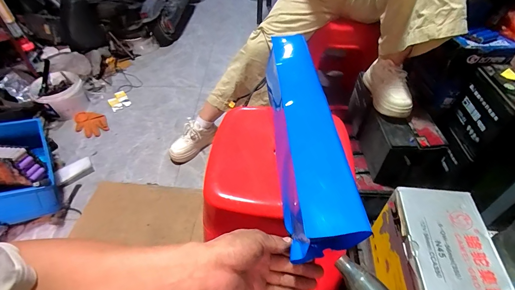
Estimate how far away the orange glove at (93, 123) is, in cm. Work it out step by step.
Edges: (75, 128), (109, 128)
Real size ≈ 16.2 cm
Size in pixels = 109 - 75 = 34 px
Focal length ≈ 280 px
Depth = focal length * real size / size in pixels = 280 * 16.2 / 34 = 133.4 cm
